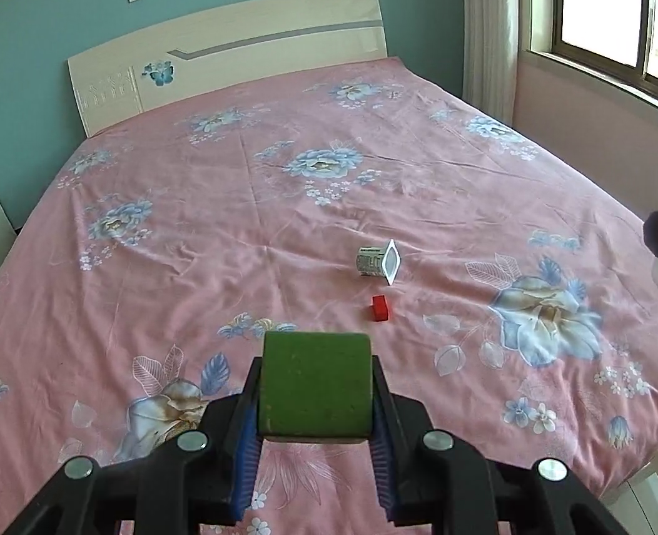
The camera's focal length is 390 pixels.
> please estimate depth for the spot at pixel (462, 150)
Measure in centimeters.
104.3
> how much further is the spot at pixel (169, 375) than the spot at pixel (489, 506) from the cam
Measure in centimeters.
50.8
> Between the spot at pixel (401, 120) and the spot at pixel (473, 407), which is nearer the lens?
spot at pixel (473, 407)
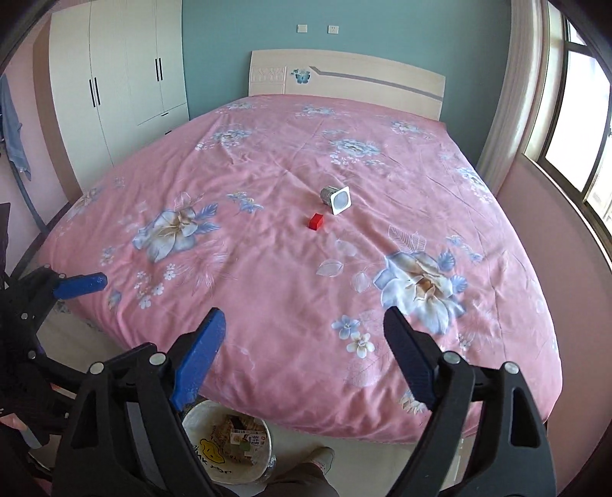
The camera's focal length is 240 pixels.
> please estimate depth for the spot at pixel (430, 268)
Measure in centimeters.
47.5
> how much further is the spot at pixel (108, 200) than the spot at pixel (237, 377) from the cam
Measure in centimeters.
29.9
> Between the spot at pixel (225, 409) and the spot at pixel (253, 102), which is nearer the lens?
spot at pixel (225, 409)
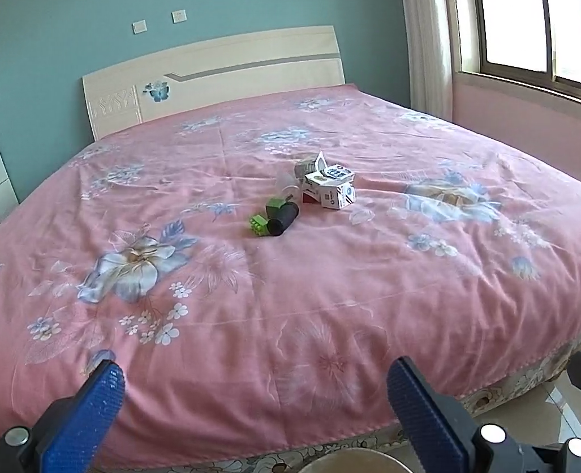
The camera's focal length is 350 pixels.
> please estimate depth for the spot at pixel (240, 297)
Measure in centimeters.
44.7
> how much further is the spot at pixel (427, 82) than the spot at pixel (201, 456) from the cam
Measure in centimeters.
170.0
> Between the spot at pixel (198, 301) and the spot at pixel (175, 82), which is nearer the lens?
spot at pixel (198, 301)
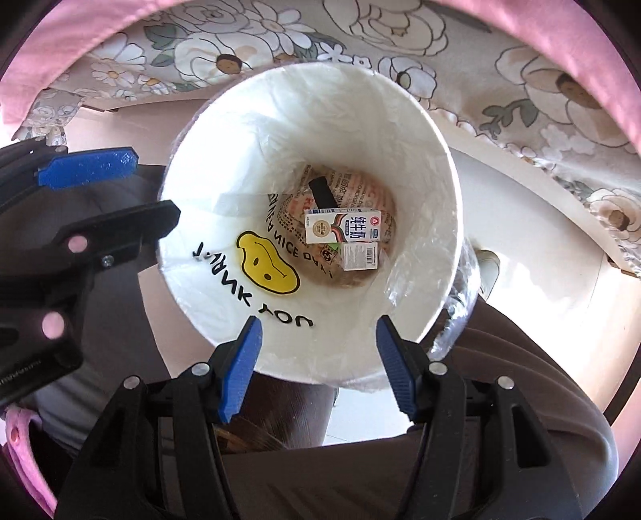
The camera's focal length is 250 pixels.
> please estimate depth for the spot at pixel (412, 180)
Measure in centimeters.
21.5
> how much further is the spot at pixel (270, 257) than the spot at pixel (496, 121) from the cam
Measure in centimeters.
24.1
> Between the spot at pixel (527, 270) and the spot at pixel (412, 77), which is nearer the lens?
spot at pixel (412, 77)
